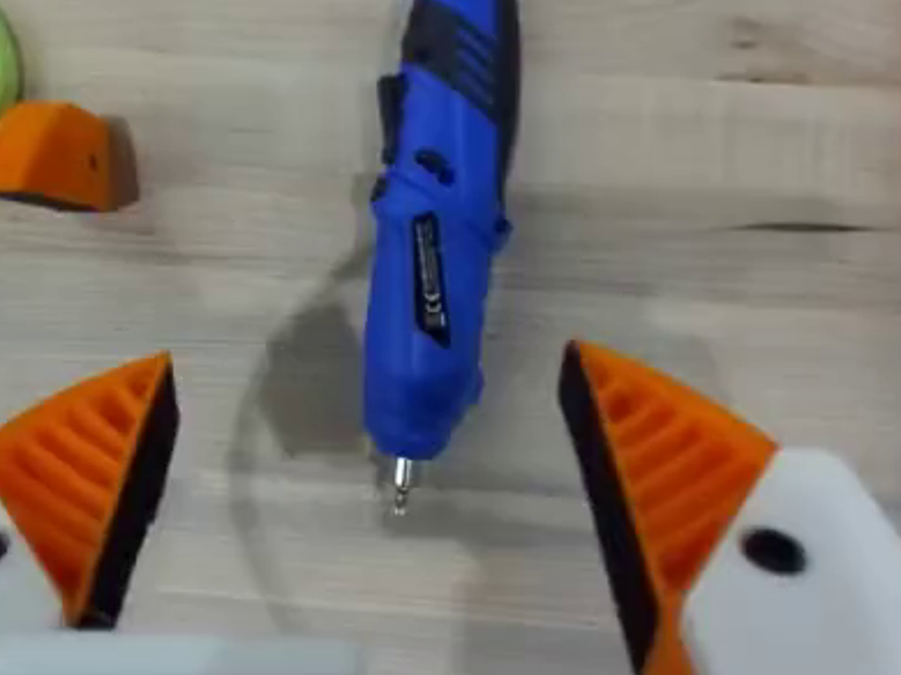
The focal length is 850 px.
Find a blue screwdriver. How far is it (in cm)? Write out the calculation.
Location: (449, 100)
Opposite edges: (378, 222), (509, 228)
Span in the image = sqrt((509 - 378)**2 + (228 - 222)**2) = 131 px
Real span ~ 5.4 cm
Depth = focal length * real span / span in the image = 850 * 5.4 / 131 = 35.0 cm
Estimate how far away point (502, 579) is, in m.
0.37
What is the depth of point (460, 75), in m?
0.32
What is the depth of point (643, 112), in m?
0.35
